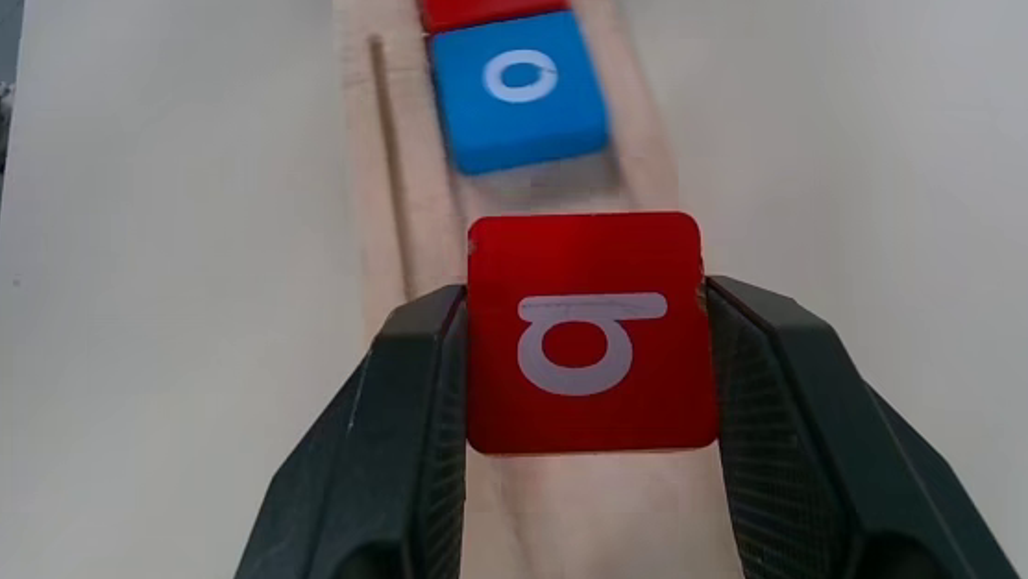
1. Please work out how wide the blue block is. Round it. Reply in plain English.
About 0.03 m, judging by the image.
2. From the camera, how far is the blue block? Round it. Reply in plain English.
The camera is 0.14 m from the blue block.
